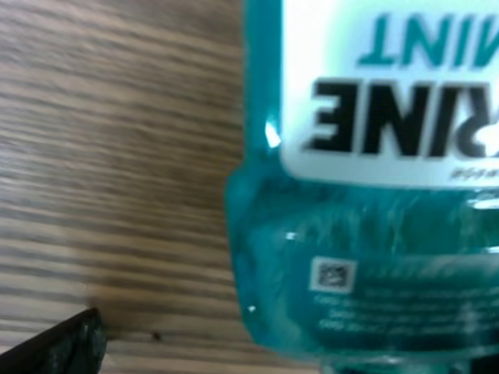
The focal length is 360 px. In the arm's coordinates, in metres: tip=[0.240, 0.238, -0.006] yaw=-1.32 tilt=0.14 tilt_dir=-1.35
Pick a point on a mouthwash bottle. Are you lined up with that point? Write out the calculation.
Mouthwash bottle: pixel (427, 194)
Going straight down, the gripper lands at: (269, 307)
Offset right in the image ≈ 0.022 m
Offset up in the image ≈ 0.047 m
Image right, in the arm's axes = (cos(yaw), sin(yaw)) = (cos(-1.32), sin(-1.32)) = (0.248, -0.969)
Image up, in the arm's axes = (-sin(yaw), cos(yaw)) = (0.969, 0.248)
Move = offset right × image right + offset up × image up = 0.022 × (0.248, -0.969) + 0.047 × (0.969, 0.248) = (0.051, -0.010) m
Target = tip + move = (0.240, 0.238) + (0.051, -0.010) = (0.291, 0.228) m
Distance to move = √(0.051² + (-0.010)²) = 0.052 m
Lined up (within 0.02 m)? 0.052 ≥ 0.02, so no
